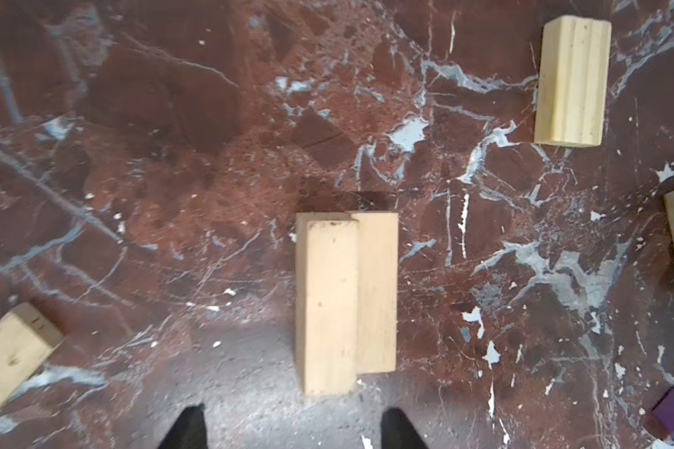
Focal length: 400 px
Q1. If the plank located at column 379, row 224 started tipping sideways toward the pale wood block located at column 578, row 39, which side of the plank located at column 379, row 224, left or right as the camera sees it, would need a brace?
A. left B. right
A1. B

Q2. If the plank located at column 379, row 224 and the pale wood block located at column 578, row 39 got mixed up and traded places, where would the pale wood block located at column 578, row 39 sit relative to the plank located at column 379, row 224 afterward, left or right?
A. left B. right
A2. A

